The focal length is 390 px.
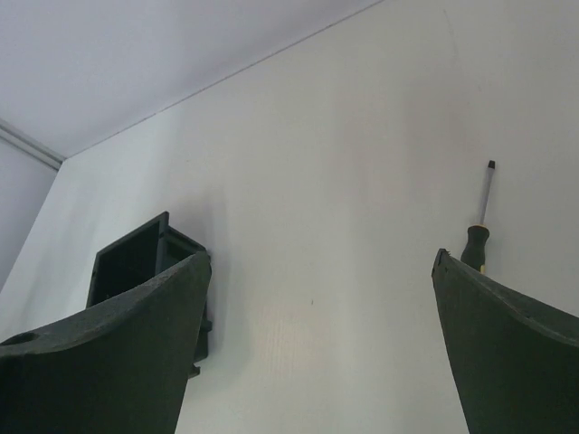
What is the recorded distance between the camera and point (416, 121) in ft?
1.314

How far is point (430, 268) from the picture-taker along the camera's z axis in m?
0.319

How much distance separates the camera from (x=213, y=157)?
1.918 feet

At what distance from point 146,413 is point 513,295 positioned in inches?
3.84

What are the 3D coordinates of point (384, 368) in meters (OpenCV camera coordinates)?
(0.077, 0.121, 0.305)

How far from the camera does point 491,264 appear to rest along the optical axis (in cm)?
29.2

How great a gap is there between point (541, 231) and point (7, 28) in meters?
0.867

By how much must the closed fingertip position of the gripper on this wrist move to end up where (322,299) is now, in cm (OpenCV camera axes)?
(1.9, 6.1, 21.7)

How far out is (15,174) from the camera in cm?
93.0

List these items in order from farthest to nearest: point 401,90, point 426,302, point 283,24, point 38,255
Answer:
point 38,255
point 283,24
point 401,90
point 426,302

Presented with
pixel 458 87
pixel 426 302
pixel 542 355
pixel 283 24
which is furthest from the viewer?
pixel 283 24

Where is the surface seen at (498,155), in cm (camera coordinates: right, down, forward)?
(18.7, -5.4, 33.0)

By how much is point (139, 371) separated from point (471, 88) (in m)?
0.399

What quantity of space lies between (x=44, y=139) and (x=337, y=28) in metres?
0.755

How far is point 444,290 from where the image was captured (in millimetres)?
129

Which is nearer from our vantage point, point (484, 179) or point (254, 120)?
point (484, 179)

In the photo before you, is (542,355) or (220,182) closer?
(542,355)

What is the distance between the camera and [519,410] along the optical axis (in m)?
0.079

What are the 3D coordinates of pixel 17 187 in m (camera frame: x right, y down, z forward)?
(-0.606, -0.066, 0.927)

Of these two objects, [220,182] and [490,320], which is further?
[220,182]

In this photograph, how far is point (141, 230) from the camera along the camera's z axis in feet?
1.570

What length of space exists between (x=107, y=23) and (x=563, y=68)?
0.687 meters

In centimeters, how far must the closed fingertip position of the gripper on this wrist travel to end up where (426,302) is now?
19.5

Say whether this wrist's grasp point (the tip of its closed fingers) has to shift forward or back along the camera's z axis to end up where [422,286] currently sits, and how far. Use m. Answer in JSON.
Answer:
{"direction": "forward", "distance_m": 0.167}

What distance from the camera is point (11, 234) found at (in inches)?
35.19

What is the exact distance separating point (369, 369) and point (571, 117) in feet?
0.890

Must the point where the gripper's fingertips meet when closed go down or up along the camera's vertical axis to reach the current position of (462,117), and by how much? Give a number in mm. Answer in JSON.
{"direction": "up", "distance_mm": 115}
